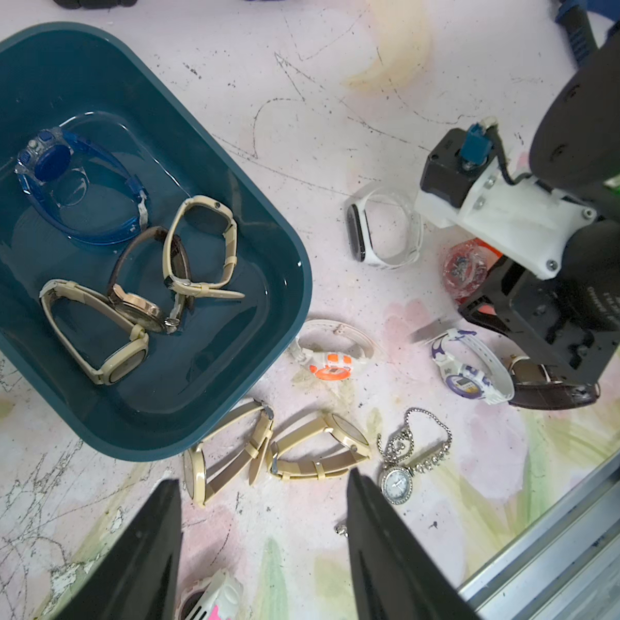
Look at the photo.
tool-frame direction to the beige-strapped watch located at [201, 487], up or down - down
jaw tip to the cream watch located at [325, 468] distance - 17.2cm
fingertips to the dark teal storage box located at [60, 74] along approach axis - 21.7cm
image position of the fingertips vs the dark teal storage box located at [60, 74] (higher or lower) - lower
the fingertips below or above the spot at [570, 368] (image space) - below
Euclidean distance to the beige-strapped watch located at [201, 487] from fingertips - 14.1cm
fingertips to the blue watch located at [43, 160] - 25.1cm
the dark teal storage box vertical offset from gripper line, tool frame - up: 11.1cm
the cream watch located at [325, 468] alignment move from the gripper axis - right: 4.4cm and down: 12.5cm
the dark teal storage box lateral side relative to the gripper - left
